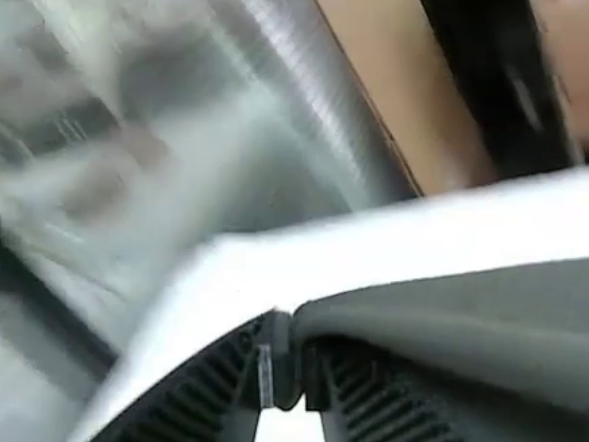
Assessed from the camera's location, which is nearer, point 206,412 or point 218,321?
point 206,412

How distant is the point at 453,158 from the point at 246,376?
74.76 inches

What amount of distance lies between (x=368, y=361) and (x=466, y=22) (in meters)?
2.215

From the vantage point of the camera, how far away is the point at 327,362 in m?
0.111

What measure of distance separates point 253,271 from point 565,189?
31.5 centimetres

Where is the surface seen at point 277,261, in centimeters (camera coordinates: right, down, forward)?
(-1.8, 4.2, 63.5)

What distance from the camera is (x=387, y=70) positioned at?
1.667m

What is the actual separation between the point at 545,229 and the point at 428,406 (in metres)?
0.434

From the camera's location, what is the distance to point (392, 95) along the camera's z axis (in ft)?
5.512

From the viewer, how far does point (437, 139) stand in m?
1.854

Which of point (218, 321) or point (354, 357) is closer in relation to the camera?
point (354, 357)

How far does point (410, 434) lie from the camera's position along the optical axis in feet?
0.298

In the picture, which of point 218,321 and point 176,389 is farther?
point 218,321

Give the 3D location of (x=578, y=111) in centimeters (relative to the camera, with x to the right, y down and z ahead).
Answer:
(71.9, -27.7, 151.9)

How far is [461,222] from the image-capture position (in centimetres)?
54.4

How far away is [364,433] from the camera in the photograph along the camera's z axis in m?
0.093

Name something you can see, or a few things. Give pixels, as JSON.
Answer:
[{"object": "black shirt", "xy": [543, 322]}]

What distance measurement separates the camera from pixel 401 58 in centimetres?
172.4
